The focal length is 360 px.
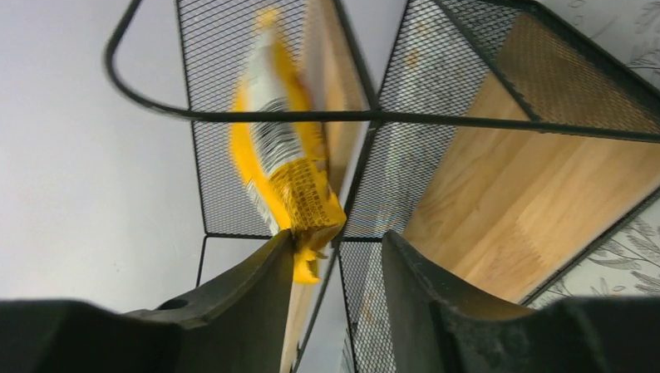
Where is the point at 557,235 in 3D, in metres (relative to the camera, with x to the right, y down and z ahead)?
(0.139, 0.030, 0.214)

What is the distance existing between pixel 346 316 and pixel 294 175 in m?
0.636

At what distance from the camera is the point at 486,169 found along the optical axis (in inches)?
11.07

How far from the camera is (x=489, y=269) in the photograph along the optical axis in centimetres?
27.5

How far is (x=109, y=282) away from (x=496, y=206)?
605mm

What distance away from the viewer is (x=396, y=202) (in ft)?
1.626

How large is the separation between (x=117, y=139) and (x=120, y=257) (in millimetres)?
200

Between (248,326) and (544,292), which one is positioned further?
(544,292)

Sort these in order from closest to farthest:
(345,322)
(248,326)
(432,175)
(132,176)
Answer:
(248,326) < (432,175) < (132,176) < (345,322)

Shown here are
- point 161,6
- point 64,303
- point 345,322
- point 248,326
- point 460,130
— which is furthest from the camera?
point 345,322

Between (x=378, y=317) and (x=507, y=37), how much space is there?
0.433 m

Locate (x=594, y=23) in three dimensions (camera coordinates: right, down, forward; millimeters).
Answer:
(158, -97, 209)

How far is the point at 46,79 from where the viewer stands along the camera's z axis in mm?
460

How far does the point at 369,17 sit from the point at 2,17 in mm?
441

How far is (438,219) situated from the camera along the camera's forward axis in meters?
0.353

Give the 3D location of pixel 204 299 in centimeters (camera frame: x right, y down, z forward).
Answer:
(-2.6, 2.4, 7.6)

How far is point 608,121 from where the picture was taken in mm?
158

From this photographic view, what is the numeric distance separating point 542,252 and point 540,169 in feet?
0.176

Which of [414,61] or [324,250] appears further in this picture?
[414,61]

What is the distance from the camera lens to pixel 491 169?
275mm

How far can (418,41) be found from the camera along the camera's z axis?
0.440 m

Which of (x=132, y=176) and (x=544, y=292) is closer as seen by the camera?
(x=544, y=292)

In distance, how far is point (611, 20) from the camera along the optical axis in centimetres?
19.9
